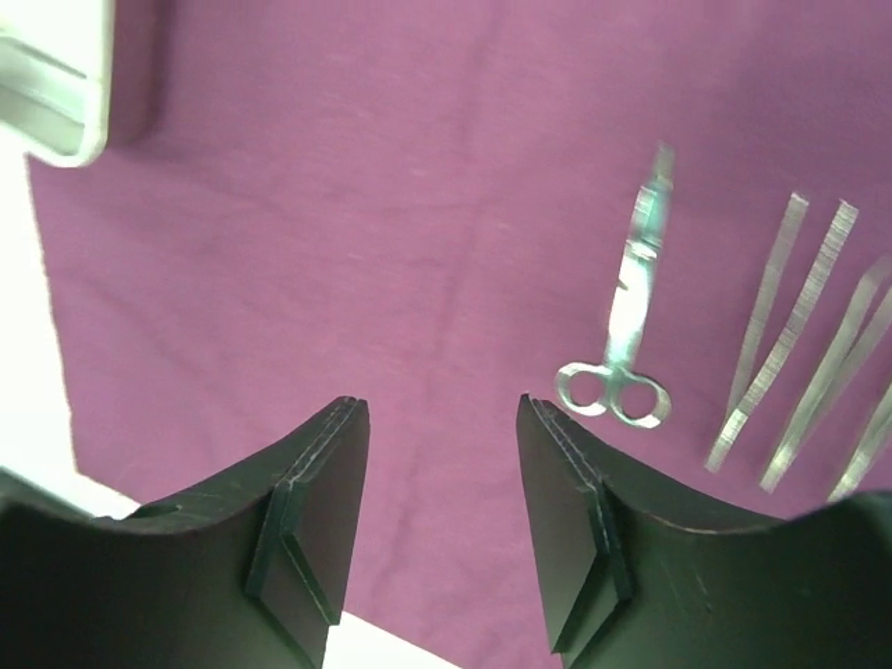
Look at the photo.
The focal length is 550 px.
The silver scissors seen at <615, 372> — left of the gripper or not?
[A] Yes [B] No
[B]

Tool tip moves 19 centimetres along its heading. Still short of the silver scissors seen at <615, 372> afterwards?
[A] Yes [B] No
[B]

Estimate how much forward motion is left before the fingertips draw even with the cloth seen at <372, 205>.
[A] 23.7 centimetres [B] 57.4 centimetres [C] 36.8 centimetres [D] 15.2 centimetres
[D]

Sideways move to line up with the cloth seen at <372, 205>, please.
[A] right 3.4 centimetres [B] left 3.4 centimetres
[B]

